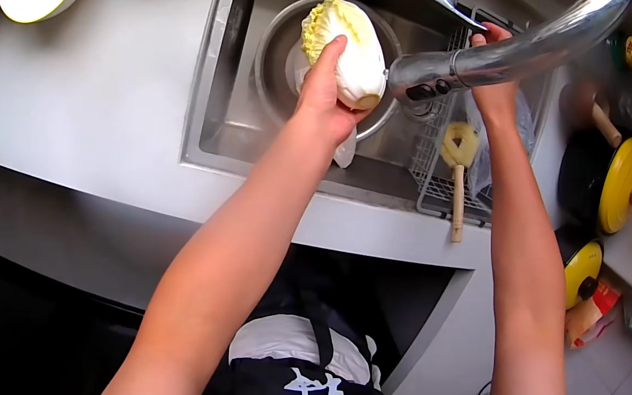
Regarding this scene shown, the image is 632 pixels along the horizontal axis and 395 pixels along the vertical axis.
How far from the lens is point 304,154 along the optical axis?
34.3cm

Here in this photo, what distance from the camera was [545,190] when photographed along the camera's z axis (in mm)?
628

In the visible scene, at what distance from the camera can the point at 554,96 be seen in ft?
1.809

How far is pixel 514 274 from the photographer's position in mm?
309

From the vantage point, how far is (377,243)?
57.5cm

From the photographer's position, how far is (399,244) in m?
0.588

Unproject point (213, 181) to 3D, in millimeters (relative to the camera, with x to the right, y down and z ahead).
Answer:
(-159, -24, 508)

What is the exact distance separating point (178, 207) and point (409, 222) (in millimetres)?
399

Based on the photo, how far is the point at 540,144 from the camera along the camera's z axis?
1.906 feet

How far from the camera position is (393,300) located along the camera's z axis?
114.6 centimetres

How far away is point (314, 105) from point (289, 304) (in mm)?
353

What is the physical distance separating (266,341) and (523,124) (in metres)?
0.600

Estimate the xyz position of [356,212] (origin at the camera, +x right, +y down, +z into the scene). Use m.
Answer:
(0.068, 0.025, 0.560)

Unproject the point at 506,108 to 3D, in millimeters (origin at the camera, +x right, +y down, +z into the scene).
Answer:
(238, -102, 358)

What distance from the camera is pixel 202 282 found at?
26.5cm
